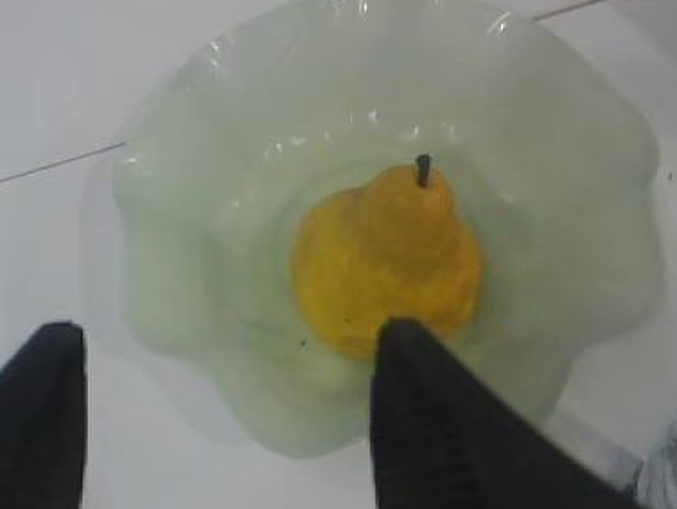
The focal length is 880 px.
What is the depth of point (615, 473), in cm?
33.5
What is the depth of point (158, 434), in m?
0.374
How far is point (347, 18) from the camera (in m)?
0.424
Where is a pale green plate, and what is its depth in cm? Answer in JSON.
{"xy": [327, 90], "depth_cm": 43.4}
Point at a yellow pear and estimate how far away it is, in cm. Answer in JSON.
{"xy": [383, 250], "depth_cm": 32.4}
